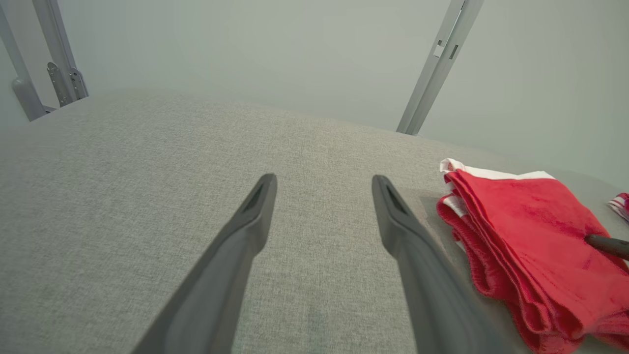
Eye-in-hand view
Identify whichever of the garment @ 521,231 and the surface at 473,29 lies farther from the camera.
Of the garment @ 521,231 and the surface at 473,29, the one farther from the camera is the surface at 473,29.
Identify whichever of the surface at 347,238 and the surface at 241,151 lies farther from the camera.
Of the surface at 347,238 and the surface at 241,151, the one farther from the camera is the surface at 241,151.
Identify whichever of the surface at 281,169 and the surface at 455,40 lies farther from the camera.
Of the surface at 281,169 and the surface at 455,40, the one farther from the camera is the surface at 455,40.
